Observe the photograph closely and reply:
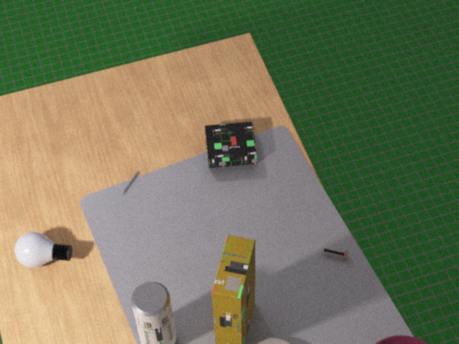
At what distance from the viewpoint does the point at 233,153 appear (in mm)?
1479

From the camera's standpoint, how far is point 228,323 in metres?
1.22

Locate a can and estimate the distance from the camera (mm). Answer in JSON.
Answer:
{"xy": [153, 314], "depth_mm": 1198}

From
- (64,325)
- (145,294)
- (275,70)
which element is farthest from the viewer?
(275,70)

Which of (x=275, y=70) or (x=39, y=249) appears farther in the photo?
(x=275, y=70)

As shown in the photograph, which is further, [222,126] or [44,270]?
[222,126]

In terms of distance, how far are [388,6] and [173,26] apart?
0.71 metres

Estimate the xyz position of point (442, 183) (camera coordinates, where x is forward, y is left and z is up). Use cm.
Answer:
(251.6, -60.2, -3.1)

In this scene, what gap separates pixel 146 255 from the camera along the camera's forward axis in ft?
4.60

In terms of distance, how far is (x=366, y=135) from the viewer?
2.62 meters

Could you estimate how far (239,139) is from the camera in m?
1.50

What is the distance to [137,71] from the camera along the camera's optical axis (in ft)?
5.34

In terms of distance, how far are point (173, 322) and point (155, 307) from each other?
7.5 centimetres

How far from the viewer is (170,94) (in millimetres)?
1594

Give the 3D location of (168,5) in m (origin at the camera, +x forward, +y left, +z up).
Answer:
(2.947, 0.201, 0.553)

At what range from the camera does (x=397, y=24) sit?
2.88 m

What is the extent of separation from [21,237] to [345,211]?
1273 mm

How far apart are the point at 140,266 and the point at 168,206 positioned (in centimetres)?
11.7
